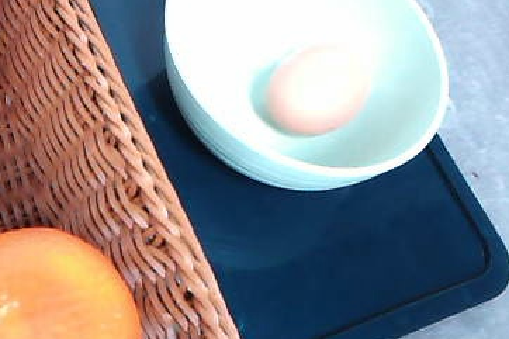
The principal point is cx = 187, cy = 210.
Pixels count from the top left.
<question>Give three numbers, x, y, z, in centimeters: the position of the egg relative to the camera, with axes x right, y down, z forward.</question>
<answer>(6.4, -5.9, 31.5)</answer>
